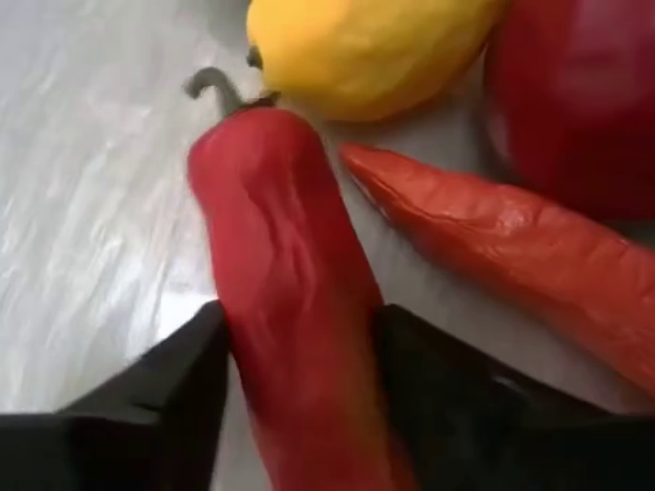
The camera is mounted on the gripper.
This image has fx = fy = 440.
Does the right half of the photo contain less or more of the carrot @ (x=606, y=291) than the left half? more
Suppose the carrot is slid to the right in the camera's view while the gripper stays still. Relative to the gripper, is the carrot moving away from it or toward it? away from it
A scan reads the image's pixels row by row starting from the top. Which does it reach first, the yellow lemon or the red pepper @ (x=296, y=287)? the yellow lemon
